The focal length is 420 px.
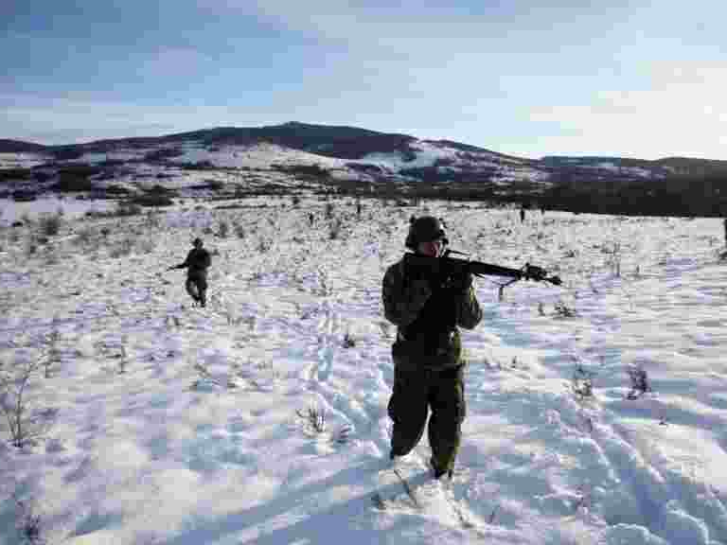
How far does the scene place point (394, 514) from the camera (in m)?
2.82

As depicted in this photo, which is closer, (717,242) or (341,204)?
(717,242)

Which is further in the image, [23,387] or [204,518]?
[23,387]

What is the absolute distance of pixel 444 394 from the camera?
3.01 m

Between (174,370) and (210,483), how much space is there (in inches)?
114

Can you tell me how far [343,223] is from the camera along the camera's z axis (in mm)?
25828

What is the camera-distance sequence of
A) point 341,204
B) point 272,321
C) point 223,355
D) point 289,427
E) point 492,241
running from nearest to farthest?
point 289,427 → point 223,355 → point 272,321 → point 492,241 → point 341,204

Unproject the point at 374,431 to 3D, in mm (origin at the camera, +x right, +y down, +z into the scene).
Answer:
(110, 1536, 4057)

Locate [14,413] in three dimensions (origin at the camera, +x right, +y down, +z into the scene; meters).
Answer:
(-3.67, 1.49, 4.59)

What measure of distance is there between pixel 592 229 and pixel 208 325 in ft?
61.0

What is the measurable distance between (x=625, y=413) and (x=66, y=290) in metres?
12.5

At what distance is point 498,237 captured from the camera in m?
20.0

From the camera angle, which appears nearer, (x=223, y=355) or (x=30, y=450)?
(x=30, y=450)

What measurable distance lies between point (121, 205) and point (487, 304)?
32996mm

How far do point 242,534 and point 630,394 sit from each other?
3.75 m

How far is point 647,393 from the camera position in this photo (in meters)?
4.19

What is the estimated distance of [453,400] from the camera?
3.02m

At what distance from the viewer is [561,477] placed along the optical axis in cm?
310

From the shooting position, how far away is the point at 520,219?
81.4ft

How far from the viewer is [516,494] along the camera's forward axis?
9.80ft

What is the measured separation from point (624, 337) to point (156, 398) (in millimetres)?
6263

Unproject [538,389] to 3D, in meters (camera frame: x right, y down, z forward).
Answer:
(1.93, 1.29, 4.58)

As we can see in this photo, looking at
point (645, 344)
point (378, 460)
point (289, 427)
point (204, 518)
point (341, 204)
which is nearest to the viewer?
point (204, 518)
